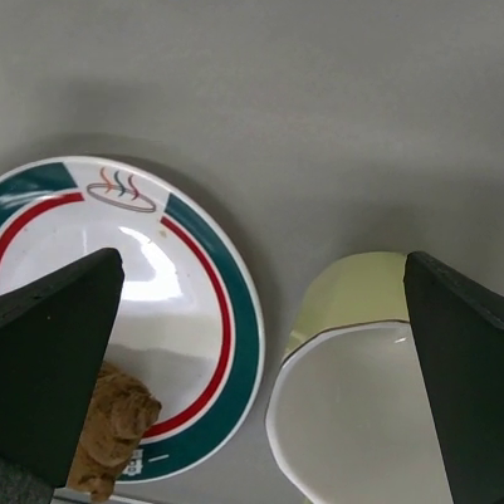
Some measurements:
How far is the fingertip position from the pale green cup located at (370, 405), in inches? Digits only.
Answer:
4.2
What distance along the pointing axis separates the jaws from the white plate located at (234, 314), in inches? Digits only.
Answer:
1.8
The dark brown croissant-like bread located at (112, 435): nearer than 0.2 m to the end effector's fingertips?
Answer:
yep
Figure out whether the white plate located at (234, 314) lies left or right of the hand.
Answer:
left
